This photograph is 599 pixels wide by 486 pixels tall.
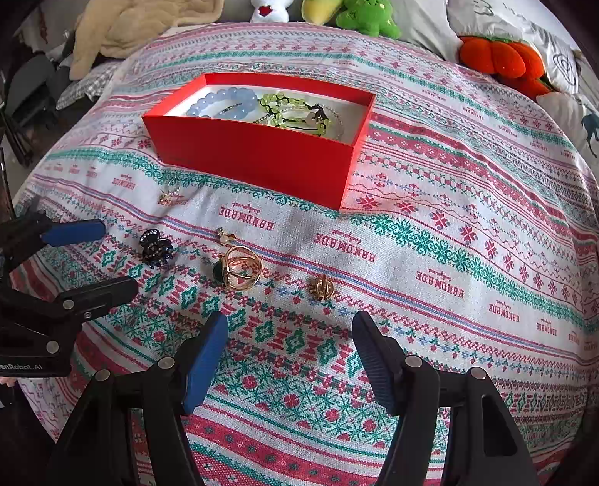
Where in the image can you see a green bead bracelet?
[294,112]

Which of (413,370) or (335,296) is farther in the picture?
(335,296)

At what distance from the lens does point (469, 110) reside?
25.7cm

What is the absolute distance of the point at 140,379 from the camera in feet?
0.198

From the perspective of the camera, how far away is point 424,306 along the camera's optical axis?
132 millimetres

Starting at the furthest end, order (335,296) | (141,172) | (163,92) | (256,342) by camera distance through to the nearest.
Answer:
(163,92)
(141,172)
(335,296)
(256,342)

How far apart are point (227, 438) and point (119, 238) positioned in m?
0.168

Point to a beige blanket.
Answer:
(144, 25)

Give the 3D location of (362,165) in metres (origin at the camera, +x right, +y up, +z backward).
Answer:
(0.056, 0.068, -0.196)

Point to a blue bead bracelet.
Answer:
[220, 96]

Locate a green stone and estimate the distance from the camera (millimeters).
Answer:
(237,268), 148 millimeters

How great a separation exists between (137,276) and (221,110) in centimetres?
15.9

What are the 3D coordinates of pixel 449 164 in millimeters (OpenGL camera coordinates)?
(155, 82, -199)

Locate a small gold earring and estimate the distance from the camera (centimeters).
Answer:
(225, 237), 15.5 centimeters

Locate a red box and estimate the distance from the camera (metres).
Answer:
(259, 157), 0.151 metres

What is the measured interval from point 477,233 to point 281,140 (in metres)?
0.162

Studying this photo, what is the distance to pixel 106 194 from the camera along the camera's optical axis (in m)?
0.174

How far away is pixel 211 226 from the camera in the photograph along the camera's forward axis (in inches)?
6.39

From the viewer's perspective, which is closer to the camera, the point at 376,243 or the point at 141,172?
the point at 376,243

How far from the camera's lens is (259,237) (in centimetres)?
15.9

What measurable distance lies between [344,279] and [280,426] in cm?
9.2

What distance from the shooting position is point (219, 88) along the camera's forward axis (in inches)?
7.81

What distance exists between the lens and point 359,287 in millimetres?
139
